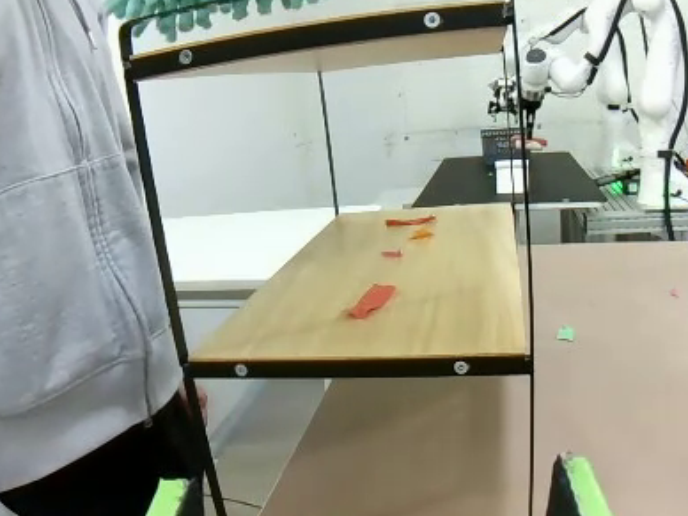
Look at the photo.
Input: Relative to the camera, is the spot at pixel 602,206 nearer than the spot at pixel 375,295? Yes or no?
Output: no
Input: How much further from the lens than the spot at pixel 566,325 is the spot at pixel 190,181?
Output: Around 157.8 cm deeper.
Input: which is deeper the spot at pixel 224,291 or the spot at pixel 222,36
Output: The spot at pixel 224,291.
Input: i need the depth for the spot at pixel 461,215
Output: The camera is 65.8 cm from the spot at pixel 461,215.
